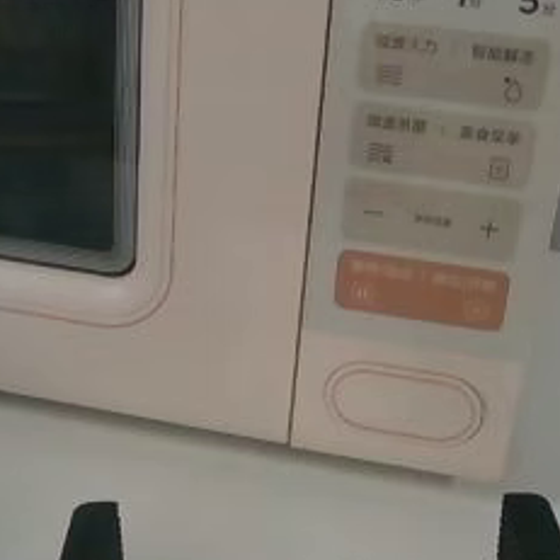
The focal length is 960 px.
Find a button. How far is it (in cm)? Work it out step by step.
Pixel: (381, 398)
Endpoints: (329, 389), (480, 415)
Size in the image = √((480 - 329)² + (415 - 389)²) = 153 px
Real size ≈ 5.5 cm
Depth = focal length × real size / size in the image = 960 × 5.5 / 153 = 34.5 cm
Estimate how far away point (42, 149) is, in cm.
34.5
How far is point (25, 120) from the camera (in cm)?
34.2
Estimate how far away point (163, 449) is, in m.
0.379
